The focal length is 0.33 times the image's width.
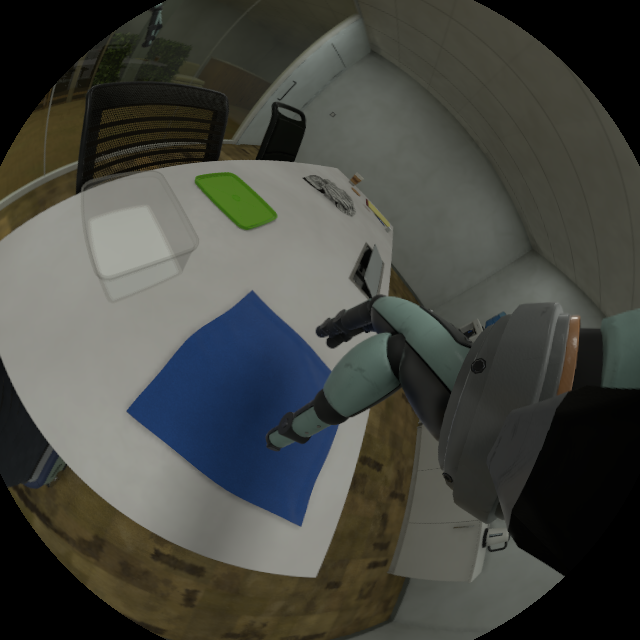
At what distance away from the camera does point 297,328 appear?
0.410 m

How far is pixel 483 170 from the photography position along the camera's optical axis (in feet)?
6.936

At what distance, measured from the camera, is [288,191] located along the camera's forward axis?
2.221ft

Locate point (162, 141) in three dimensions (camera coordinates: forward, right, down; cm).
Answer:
(30.3, -40.6, -46.1)

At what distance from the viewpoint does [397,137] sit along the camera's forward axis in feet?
7.688

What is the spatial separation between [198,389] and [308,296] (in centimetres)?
31.0

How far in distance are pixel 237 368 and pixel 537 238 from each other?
4.315 meters

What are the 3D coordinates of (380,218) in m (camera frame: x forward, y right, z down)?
(1.532, 0.483, -0.811)

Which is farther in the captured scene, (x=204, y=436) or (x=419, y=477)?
(x=419, y=477)

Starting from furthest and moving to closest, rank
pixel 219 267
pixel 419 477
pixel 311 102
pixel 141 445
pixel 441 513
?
1. pixel 311 102
2. pixel 419 477
3. pixel 441 513
4. pixel 219 267
5. pixel 141 445

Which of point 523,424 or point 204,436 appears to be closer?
point 523,424

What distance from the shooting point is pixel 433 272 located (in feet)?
11.597

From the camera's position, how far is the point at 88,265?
17.1 centimetres

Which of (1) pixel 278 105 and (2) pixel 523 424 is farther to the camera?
(1) pixel 278 105

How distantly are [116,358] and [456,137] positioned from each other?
416.2 centimetres

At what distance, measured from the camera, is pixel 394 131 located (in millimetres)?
2292

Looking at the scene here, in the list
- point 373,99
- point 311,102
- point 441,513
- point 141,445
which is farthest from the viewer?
point 311,102

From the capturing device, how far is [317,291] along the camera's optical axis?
50.9 cm

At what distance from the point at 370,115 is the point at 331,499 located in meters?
4.129

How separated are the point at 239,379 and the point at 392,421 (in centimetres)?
182.6

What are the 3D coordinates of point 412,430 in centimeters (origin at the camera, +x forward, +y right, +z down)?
(186.8, 95.7, 114.3)

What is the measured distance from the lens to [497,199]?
2.285 m

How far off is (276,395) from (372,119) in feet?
12.923
